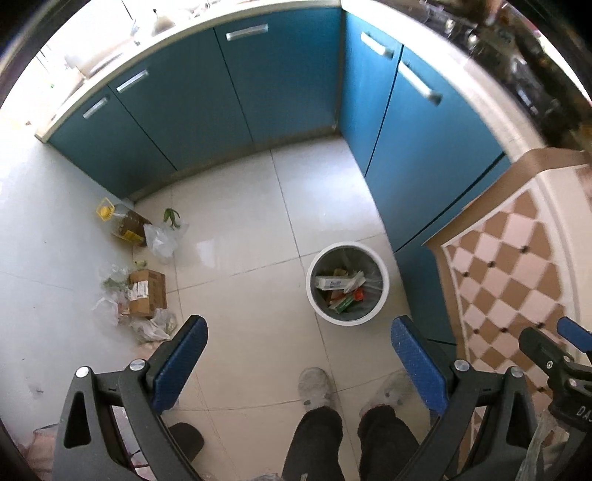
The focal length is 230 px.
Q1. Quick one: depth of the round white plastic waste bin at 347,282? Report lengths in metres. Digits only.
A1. 0.718

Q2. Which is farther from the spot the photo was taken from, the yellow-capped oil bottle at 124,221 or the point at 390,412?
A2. yellow-capped oil bottle at 124,221

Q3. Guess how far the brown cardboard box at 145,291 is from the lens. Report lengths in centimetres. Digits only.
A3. 76.6

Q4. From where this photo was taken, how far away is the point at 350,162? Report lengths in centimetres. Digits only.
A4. 98.8

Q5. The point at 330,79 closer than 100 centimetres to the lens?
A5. Yes

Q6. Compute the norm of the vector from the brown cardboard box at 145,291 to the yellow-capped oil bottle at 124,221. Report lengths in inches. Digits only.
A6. 13.7

